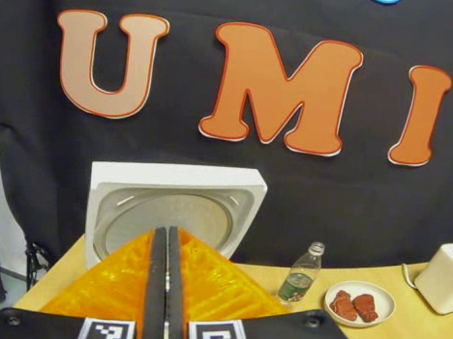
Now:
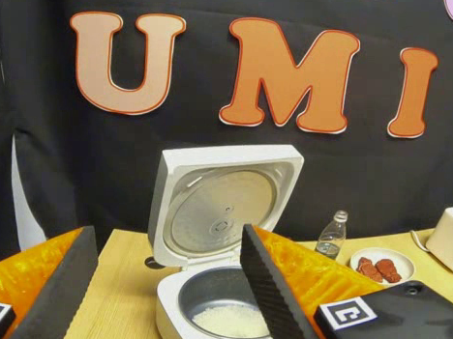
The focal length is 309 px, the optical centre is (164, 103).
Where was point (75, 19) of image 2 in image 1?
[62, 17]
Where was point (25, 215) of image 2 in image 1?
[3, 208]
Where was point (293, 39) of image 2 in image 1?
[286, 48]
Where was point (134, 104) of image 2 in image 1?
[113, 108]
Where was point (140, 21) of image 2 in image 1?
[124, 21]
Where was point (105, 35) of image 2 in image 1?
[88, 34]
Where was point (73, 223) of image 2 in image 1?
[52, 220]
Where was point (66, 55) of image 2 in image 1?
[53, 53]
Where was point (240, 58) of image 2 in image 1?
[225, 66]
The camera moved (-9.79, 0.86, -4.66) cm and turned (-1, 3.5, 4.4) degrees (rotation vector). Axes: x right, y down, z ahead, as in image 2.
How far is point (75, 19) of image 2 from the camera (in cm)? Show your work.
Same point in image 1: (62, 17)
Lens distortion: too large to triangulate
Estimated depth: about 81.5 cm
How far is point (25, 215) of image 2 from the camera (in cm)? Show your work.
Same point in image 1: (3, 208)
Lens distortion: too large to triangulate
Estimated depth: about 95.1 cm
